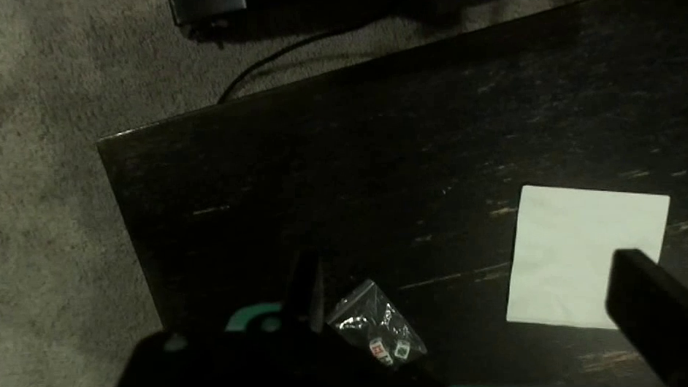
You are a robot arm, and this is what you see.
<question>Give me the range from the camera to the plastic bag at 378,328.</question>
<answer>0.655 m</answer>
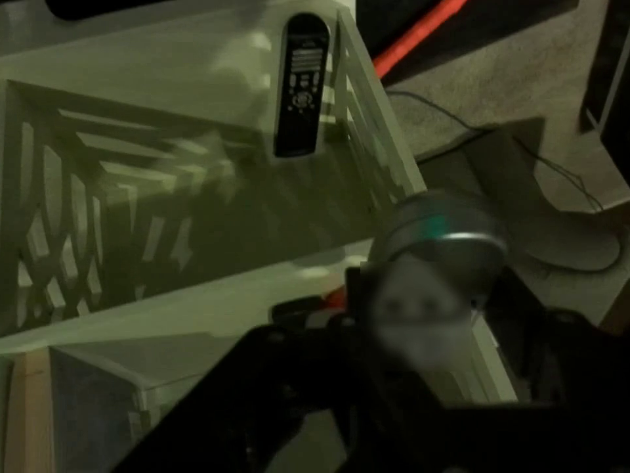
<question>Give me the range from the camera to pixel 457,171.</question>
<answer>1.691 m</answer>
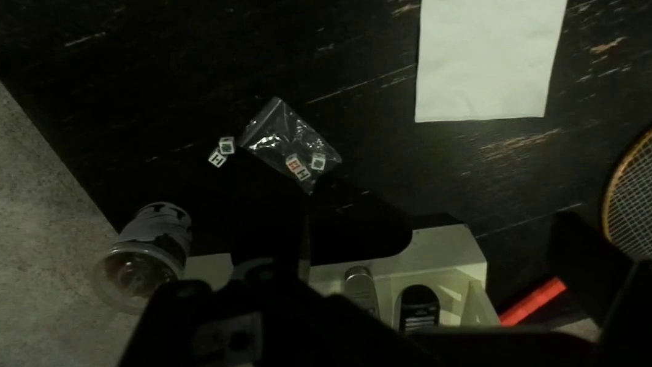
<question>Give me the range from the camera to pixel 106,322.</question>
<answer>1.376 m</answer>
